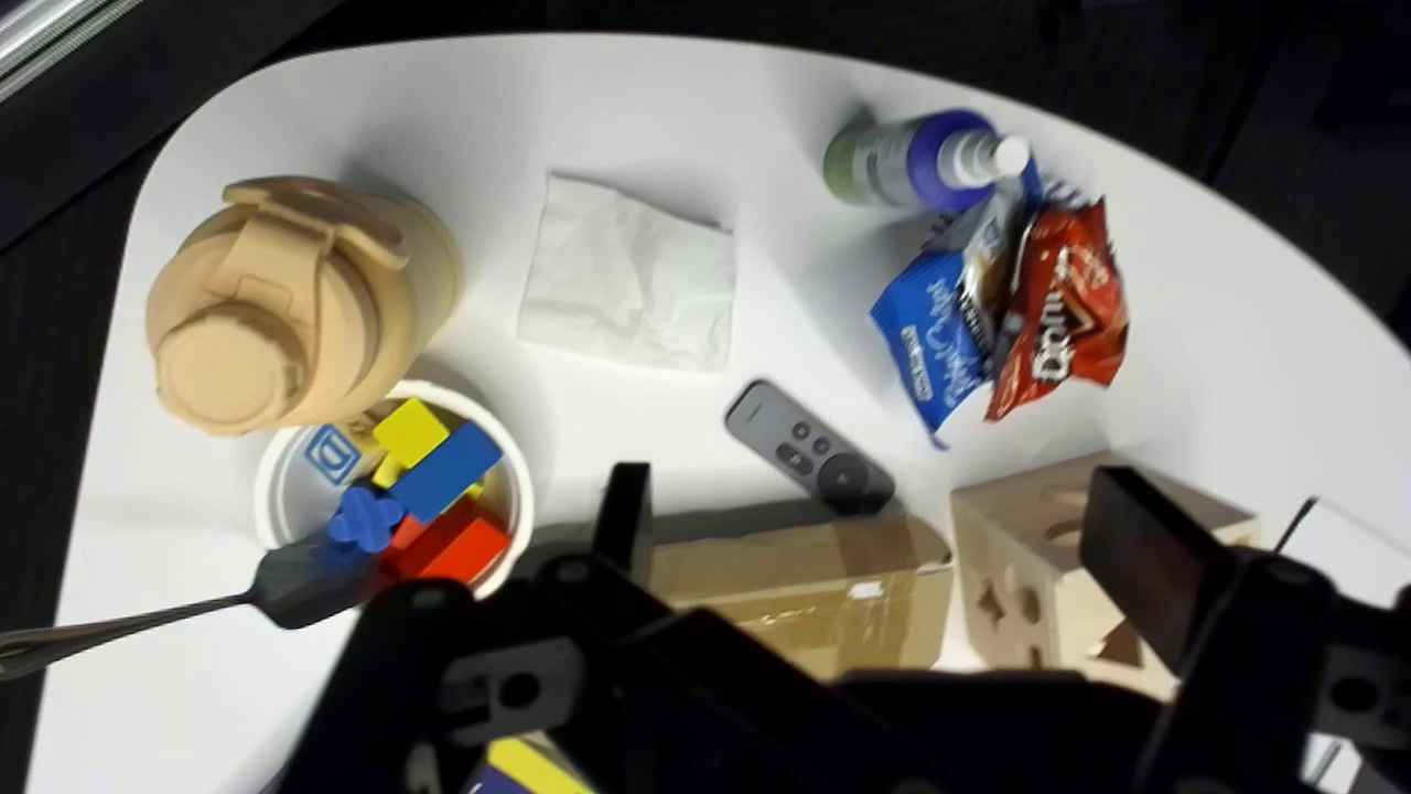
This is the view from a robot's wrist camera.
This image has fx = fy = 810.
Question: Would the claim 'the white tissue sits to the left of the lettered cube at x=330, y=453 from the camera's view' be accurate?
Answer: no

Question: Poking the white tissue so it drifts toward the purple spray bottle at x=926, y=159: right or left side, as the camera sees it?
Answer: left

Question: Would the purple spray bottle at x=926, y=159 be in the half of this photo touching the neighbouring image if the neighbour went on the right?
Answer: yes

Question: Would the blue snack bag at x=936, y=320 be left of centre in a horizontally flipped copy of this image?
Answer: yes

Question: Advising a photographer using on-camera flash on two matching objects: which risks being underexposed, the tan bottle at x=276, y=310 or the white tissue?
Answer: the white tissue

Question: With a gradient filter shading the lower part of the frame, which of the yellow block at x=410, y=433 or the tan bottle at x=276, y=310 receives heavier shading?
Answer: the yellow block

